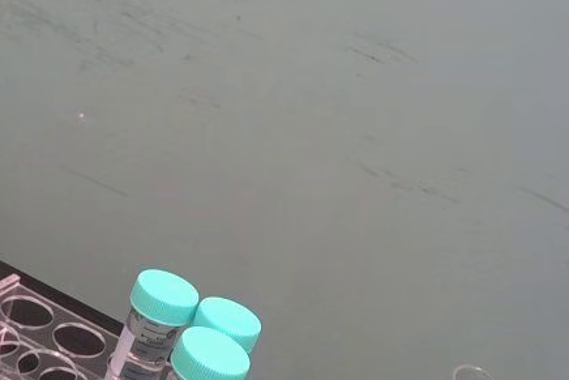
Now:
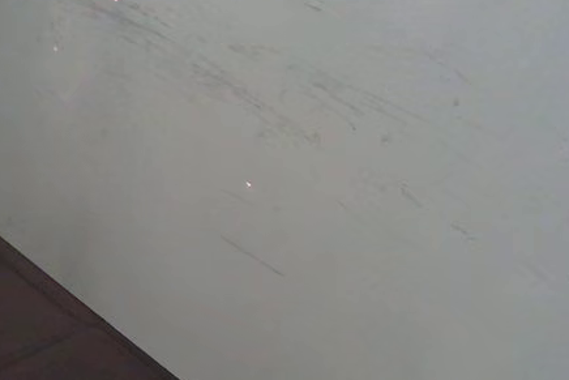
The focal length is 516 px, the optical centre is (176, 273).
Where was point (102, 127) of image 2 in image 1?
out of view
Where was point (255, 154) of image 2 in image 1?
[81, 86]
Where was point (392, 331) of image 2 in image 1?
[222, 228]
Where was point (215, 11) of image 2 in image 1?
out of view
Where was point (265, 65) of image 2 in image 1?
[76, 0]
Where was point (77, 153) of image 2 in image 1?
out of view
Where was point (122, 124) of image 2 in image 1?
out of view
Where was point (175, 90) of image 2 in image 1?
out of view
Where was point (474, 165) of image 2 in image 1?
[261, 71]
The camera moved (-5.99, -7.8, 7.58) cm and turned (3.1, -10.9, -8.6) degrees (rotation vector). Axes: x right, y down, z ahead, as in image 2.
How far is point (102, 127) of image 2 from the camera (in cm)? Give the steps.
Same point in image 1: out of view, so can't triangulate
Depth by eye ≈ 79.2 cm
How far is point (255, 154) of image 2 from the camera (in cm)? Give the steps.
Same point in image 1: (81, 86)
Lens distortion: small
Without the rotation = (81, 86) rotated by (-3.1, 10.9, 8.6) degrees = (207, 114)
Parallax in x = 207 - 255 = -48 px
Pixels from centre = 207 - 176 = 31 px
Depth = (focal length * move right - pixels from centre * move ahead) / parallax = (516 * (-5.99) - 31 * 7.58) / (-48) = (-3090.84 - 234.98) / (-48) = -3325.82 / (-48) = 69.3 cm
